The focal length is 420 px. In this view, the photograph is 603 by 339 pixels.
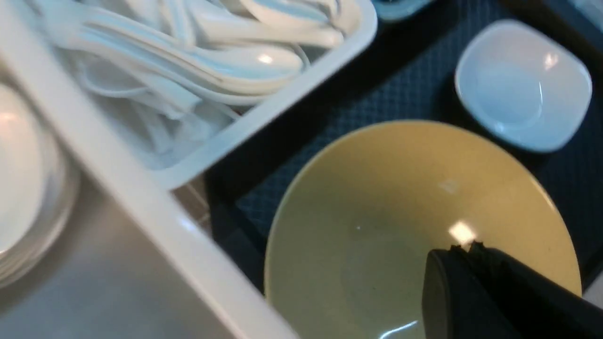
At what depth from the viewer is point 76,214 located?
0.354 m

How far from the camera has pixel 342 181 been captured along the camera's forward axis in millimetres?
332

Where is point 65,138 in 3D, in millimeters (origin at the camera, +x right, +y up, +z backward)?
(-132, 20, -237)

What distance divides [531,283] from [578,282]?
0.255 m

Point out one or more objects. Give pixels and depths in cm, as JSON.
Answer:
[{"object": "yellow bowl", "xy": [400, 197], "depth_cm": 36.2}]

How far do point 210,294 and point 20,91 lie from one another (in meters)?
0.205

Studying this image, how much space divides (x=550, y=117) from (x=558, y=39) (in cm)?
10.6

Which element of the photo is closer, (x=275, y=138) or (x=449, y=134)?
(x=449, y=134)

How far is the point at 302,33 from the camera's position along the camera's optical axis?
35.1cm

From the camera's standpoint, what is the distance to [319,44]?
0.353 meters

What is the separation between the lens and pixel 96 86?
0.313 m

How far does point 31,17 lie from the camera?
32.1 cm

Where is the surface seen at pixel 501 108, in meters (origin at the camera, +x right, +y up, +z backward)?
(0.197, 0.067, -0.425)

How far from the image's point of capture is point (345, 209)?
347 mm

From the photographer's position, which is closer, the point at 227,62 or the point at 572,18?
the point at 227,62

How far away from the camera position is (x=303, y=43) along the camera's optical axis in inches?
13.85

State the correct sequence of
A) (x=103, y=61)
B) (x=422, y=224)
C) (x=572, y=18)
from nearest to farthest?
1. (x=103, y=61)
2. (x=422, y=224)
3. (x=572, y=18)

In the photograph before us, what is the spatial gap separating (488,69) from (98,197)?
38.9 centimetres
